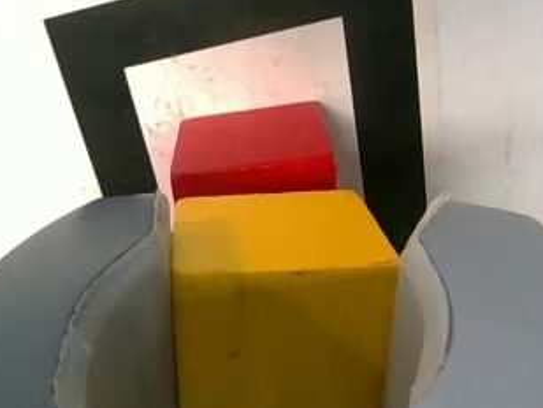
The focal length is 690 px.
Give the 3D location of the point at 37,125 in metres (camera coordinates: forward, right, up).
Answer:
(0.201, -0.070, 0.024)

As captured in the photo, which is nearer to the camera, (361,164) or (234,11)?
(234,11)

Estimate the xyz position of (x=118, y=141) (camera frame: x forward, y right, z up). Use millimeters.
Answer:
(205, -46, 19)

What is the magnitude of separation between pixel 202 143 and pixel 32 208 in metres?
0.067

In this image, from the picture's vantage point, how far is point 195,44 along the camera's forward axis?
19.4cm

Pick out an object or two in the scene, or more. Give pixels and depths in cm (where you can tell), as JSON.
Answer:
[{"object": "red cube", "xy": [253, 153], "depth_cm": 17.5}, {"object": "yellow cube", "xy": [280, 319]}]

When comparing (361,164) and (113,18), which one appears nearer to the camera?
(113,18)

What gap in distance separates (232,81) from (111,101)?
0.117 feet

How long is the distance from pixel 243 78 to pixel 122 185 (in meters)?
0.050

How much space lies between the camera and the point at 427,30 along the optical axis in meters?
0.197

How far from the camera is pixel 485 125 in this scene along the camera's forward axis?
0.690ft

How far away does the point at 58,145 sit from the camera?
20.4cm

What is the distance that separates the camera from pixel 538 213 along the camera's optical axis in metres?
0.225

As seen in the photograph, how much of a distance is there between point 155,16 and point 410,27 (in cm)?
6.9

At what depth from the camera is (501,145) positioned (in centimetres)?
21.4

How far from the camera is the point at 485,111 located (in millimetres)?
208

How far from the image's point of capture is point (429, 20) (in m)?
0.195
